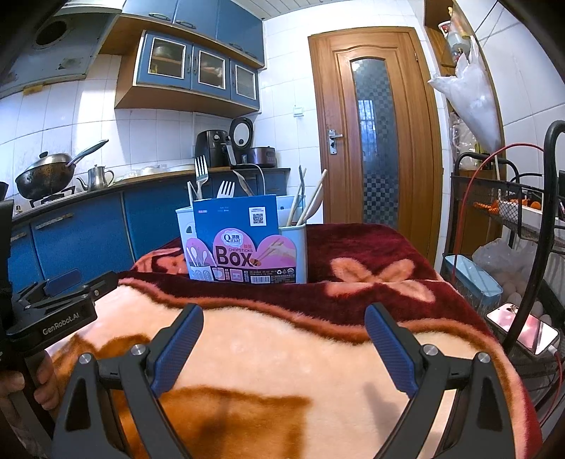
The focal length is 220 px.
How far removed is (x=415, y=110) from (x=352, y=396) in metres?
1.553

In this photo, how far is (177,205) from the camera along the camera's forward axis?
82.1 centimetres

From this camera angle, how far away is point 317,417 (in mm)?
103

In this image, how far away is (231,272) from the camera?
0.288 metres

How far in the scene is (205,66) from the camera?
963 millimetres

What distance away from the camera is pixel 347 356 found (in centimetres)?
15.3

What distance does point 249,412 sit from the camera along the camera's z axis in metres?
0.109

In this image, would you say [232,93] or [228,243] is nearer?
[228,243]

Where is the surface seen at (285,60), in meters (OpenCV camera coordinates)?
(0.017, -1.484, 1.274)

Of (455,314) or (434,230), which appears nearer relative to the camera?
(455,314)

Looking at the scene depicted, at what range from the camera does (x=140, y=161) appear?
1.031 m

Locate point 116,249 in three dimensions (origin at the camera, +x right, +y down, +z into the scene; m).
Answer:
(-0.590, 0.016, 0.598)

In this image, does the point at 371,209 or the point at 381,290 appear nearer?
the point at 381,290

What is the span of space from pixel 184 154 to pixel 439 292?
1.579 m

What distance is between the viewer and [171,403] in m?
0.109

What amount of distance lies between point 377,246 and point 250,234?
246mm

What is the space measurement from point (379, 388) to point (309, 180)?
5.088ft
